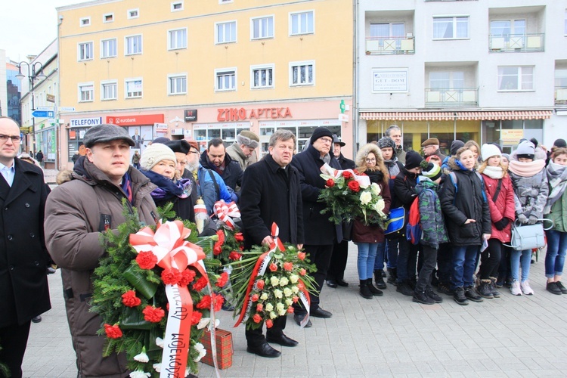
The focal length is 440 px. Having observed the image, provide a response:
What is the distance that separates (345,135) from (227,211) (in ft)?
73.2

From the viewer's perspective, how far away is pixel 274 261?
4.02 m

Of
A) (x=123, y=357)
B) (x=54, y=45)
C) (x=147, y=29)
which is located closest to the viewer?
(x=123, y=357)

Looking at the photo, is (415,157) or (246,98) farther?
(246,98)

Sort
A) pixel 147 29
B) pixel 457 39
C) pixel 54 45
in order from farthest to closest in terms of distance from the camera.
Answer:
1. pixel 54 45
2. pixel 147 29
3. pixel 457 39

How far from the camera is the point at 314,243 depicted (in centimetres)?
521

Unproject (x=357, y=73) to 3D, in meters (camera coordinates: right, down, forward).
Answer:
(4.37, -6.84, 26.09)

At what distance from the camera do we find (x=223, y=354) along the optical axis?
394 cm

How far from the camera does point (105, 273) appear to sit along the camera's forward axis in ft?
7.70

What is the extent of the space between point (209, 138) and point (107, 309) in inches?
1117

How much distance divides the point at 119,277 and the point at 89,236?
281mm

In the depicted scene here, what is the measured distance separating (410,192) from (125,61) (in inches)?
1209

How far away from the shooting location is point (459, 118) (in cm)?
2545

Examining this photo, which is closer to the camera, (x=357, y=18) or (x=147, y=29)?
(x=357, y=18)

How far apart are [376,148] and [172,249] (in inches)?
171

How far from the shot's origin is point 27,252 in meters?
2.99

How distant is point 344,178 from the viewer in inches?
208

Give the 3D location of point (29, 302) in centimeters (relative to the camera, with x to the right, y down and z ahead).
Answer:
(-172, 77, 297)

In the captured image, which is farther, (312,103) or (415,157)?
(312,103)

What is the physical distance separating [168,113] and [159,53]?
169 inches

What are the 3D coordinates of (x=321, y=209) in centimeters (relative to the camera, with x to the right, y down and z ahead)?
(47, 26, 541)

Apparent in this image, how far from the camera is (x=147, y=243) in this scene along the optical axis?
7.72 ft

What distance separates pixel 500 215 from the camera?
6.05 metres
